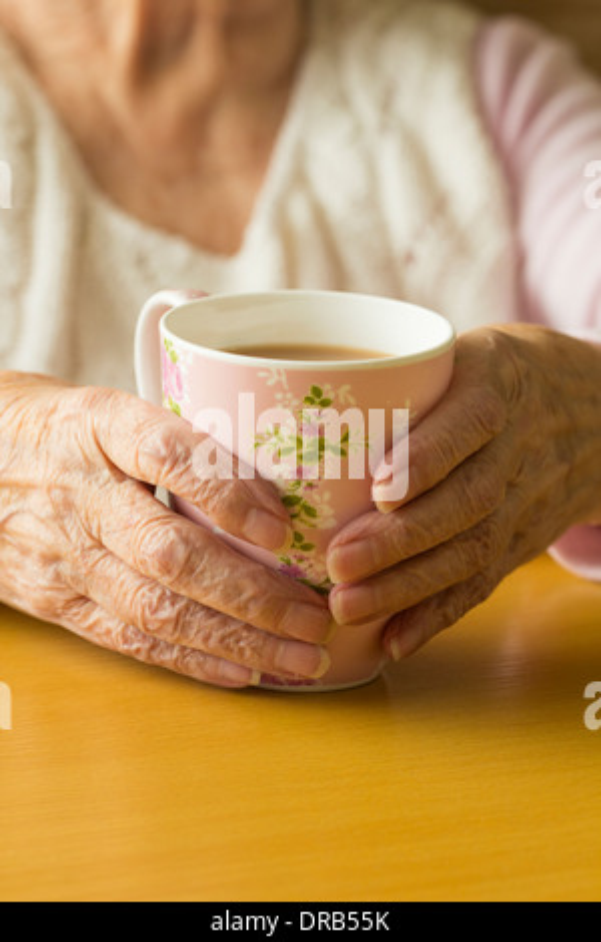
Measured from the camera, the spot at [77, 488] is 0.590 m away.
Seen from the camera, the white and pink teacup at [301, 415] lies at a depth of 0.529 m.
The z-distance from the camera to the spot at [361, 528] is 0.550 m.
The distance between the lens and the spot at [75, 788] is 0.531 m.
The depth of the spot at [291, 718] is 0.570 m.
